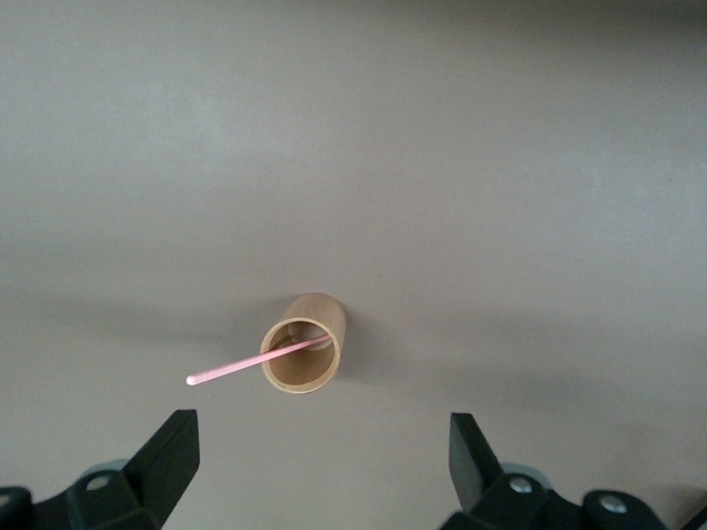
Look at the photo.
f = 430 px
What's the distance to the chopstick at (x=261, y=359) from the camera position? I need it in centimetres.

The camera is 41.8 cm from the chopstick at (x=261, y=359).

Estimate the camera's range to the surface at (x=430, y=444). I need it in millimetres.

I'd estimate 575 mm.

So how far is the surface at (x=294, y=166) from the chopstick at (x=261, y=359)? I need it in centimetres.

Close to 23.7 cm.

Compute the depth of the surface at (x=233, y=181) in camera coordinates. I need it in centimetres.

Roughly 52.6 cm.

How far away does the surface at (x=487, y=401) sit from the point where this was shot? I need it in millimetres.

Its depth is about 562 mm.

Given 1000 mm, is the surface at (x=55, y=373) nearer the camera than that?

yes

